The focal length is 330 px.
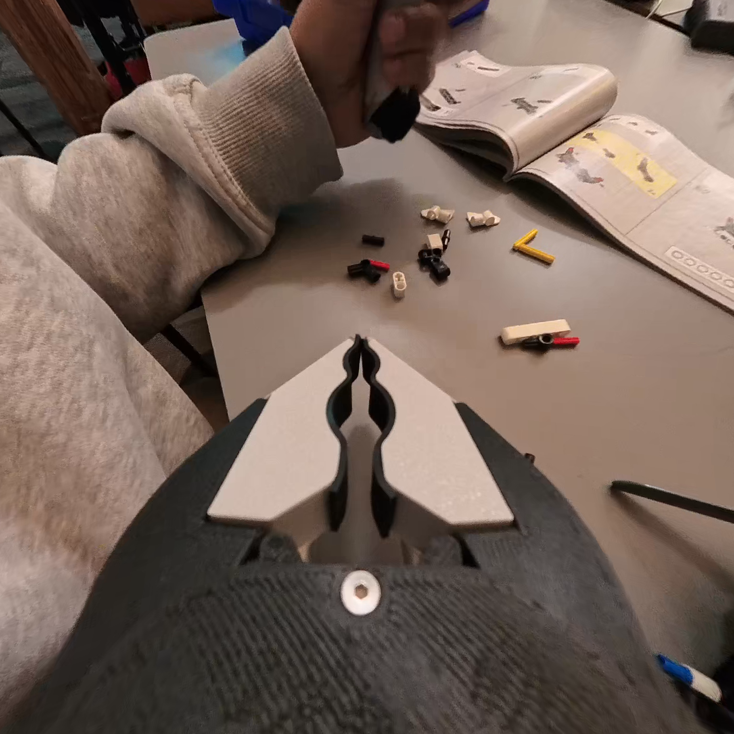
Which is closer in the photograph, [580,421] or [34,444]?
[34,444]

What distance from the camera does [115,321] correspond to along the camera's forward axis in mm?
176

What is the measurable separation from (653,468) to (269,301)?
0.23 m

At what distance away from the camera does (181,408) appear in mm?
193

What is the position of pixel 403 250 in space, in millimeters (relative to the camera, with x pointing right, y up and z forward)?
(26, 83, 232)

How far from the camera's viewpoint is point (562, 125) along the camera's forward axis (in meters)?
0.26

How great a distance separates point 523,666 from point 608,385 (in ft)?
0.58

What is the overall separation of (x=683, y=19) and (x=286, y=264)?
1.919ft

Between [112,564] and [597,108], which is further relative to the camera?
[597,108]

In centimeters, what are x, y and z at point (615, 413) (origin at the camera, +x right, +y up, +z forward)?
(12.9, -2.4, 17.2)

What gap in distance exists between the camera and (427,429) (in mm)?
85

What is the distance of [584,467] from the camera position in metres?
0.16

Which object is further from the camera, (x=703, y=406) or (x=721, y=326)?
(x=721, y=326)

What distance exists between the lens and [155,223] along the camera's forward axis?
195 mm

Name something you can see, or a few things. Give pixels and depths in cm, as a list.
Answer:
- ribbed cuff [264, 127]: 18.7 cm

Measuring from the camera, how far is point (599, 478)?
0.514 feet

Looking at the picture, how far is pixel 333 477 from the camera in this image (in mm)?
72

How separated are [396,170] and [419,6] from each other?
0.10m
